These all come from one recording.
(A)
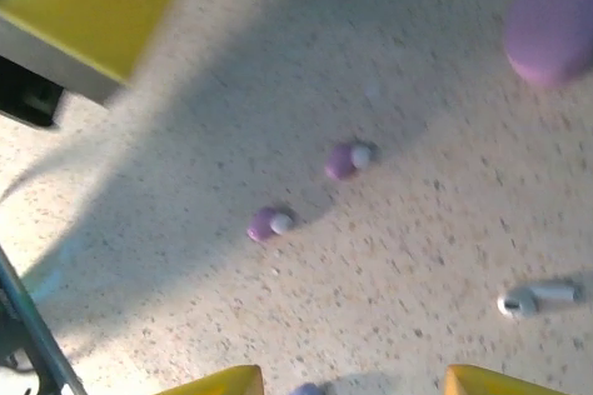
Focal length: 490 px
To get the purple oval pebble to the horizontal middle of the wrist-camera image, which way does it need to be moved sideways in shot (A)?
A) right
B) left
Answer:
B) left
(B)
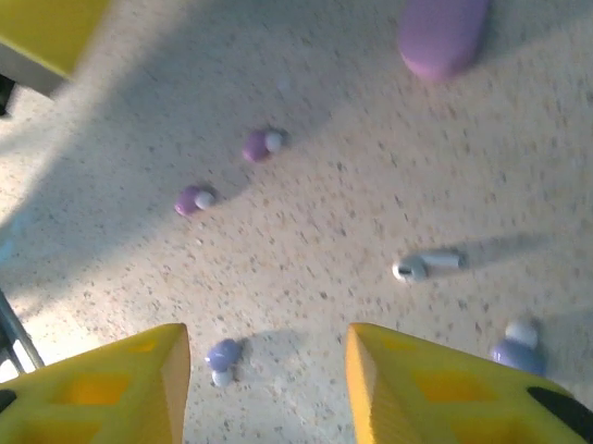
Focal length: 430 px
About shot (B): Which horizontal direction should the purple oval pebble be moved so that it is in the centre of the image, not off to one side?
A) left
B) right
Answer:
A) left
